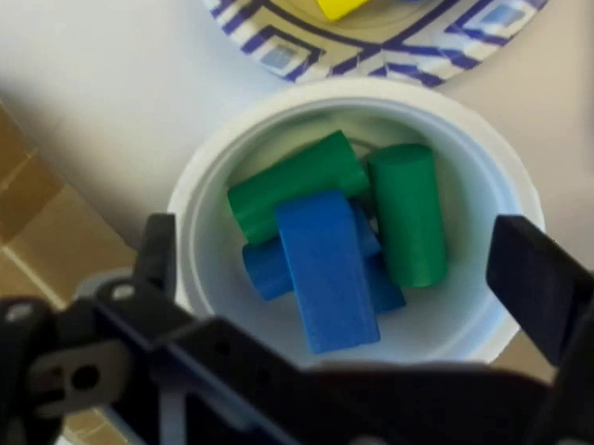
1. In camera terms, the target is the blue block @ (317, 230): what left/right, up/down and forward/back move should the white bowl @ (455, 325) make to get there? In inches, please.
2.7 to the left, 1.8 up, 0.8 back
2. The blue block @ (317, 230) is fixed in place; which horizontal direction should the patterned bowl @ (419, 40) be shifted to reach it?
left
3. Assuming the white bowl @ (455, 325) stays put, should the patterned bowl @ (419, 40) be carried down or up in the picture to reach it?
down
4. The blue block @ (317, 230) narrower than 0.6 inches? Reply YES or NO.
NO
